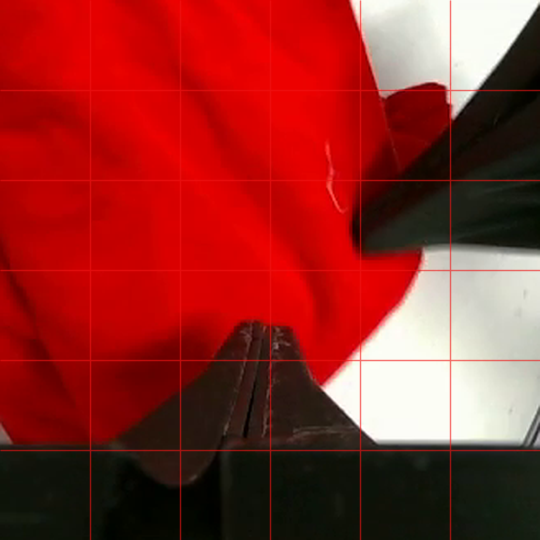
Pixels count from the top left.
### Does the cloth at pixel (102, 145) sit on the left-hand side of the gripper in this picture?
yes

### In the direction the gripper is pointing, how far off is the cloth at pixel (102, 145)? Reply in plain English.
Looks like 3.6cm.

